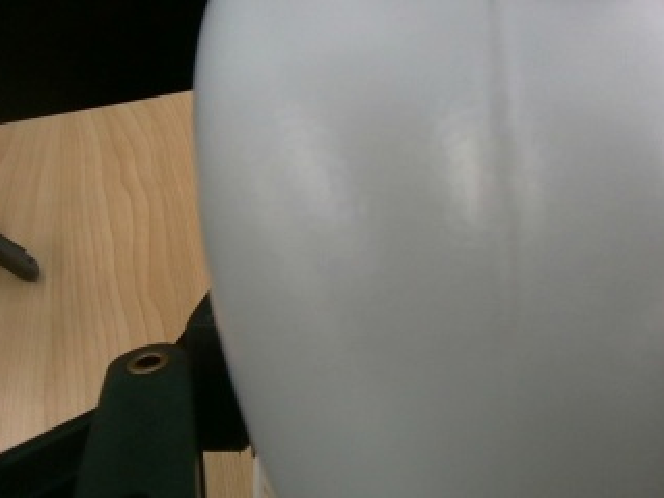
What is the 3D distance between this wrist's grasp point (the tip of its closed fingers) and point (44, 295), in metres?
0.320

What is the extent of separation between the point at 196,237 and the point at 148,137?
147 mm

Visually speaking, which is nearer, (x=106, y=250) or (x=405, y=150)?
(x=405, y=150)

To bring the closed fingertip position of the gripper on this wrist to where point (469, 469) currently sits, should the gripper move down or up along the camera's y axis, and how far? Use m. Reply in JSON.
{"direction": "down", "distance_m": 0.020}

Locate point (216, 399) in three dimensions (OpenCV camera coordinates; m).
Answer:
(-0.020, 0.026, 0.080)

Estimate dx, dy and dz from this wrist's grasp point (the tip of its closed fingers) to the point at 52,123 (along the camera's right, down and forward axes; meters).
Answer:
(-0.295, -0.133, 0.356)

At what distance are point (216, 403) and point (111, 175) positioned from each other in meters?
0.394

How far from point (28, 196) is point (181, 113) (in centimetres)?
16.0

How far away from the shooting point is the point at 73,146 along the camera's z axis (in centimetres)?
44.5

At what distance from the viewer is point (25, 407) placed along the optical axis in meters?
0.288

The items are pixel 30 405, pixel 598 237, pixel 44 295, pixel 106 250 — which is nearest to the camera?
pixel 598 237

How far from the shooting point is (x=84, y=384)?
295 millimetres

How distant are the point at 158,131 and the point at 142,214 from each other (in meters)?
0.113

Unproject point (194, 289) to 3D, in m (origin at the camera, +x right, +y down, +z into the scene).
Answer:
(-0.100, 0.030, 0.337)

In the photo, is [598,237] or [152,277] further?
[152,277]

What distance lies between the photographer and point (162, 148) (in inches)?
17.29

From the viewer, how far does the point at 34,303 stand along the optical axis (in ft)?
1.098

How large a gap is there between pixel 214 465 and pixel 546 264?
0.260 meters

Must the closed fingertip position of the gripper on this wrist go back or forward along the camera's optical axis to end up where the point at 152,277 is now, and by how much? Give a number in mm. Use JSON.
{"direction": "forward", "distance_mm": 234}

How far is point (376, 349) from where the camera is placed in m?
0.054

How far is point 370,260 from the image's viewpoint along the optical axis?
2.06 inches

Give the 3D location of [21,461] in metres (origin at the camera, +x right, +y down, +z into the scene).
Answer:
(-0.046, 0.031, 0.069)

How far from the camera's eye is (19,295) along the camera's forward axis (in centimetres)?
33.9

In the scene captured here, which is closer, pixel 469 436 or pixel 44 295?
pixel 469 436

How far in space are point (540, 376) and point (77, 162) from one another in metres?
0.468

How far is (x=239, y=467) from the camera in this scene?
26.0 cm

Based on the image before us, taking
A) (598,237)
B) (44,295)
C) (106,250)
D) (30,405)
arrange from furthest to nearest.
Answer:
(106,250), (44,295), (30,405), (598,237)
